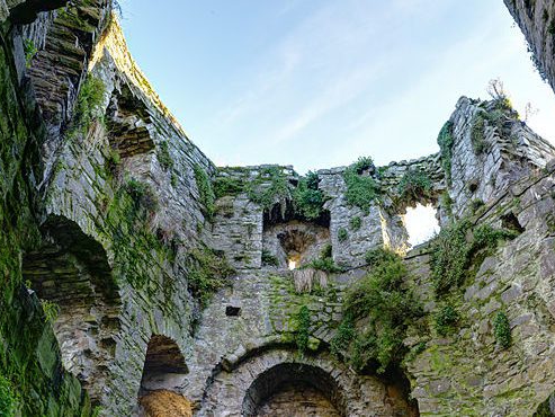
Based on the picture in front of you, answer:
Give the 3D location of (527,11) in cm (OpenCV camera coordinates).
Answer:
(226, -178, 544)

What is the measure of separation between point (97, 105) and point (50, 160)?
2913 mm

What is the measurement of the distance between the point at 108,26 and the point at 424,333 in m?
5.98

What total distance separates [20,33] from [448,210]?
11357 mm

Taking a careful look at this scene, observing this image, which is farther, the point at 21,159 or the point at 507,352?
the point at 507,352

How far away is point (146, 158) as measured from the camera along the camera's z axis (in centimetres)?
1132

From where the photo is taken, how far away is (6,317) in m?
3.71

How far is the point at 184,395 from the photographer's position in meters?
9.49

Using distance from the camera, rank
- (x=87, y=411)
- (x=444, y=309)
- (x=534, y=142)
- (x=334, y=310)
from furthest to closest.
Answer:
(x=534, y=142) → (x=334, y=310) → (x=444, y=309) → (x=87, y=411)

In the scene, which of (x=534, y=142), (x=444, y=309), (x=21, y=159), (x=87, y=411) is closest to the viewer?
(x=21, y=159)

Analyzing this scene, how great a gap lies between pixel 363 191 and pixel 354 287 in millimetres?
4207

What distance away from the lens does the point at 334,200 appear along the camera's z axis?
1425 cm

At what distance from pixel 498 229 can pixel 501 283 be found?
2.86 ft

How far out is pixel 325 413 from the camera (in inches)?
400

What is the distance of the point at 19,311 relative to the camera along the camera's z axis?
12.8ft

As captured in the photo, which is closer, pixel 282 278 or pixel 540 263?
pixel 540 263

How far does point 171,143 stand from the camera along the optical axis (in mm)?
12328

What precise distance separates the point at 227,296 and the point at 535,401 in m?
5.65

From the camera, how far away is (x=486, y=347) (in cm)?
816

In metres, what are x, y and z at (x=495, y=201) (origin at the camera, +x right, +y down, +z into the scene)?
(3.31, -0.11, 9.17)

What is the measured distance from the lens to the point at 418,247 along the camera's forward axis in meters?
10.5

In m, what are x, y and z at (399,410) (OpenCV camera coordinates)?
(1.86, 3.10, 9.38)

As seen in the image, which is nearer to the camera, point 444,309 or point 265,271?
point 444,309
